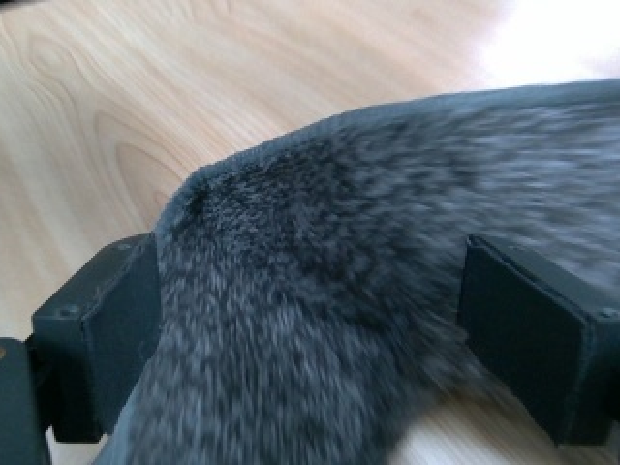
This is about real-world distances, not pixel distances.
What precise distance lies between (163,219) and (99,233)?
4.2 centimetres

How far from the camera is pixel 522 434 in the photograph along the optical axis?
129 mm

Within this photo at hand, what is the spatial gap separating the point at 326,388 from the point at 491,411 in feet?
0.192

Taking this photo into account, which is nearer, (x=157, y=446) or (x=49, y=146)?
(x=157, y=446)

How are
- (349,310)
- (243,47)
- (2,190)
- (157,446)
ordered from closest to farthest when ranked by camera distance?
(157,446) → (349,310) → (2,190) → (243,47)

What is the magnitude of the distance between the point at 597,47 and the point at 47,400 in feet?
1.157

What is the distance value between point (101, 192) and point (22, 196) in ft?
0.114

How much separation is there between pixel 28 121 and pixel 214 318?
0.160 m

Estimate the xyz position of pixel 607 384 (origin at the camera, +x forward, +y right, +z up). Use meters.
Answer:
(0.068, 0.045, -0.023)

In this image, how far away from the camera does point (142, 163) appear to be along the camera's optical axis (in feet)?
0.634

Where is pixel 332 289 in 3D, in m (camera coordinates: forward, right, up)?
(0.122, 0.006, -0.016)

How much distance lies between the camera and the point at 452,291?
11.1 centimetres

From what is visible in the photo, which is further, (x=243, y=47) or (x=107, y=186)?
(x=243, y=47)

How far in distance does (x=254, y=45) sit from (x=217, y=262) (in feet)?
0.562

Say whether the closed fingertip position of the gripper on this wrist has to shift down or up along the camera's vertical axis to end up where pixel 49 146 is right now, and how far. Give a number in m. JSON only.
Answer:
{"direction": "up", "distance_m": 0.049}

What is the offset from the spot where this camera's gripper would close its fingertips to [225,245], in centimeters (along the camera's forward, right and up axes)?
(3.5, -3.0, 0.2)

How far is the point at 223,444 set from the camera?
0.096 m

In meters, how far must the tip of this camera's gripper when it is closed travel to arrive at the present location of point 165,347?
0.050

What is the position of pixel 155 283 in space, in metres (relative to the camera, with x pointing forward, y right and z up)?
(0.092, -0.034, -0.011)

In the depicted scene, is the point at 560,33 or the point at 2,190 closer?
the point at 2,190

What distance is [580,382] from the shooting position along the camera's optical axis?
0.223 ft

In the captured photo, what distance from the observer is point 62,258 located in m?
0.159

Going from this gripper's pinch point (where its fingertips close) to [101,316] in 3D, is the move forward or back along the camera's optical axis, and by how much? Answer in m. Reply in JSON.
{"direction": "back", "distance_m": 0.046}

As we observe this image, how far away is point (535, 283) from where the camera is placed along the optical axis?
77mm

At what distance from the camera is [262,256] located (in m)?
0.136

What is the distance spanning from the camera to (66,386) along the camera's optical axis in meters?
0.064

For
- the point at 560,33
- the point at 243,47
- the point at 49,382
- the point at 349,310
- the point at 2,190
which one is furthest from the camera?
the point at 560,33
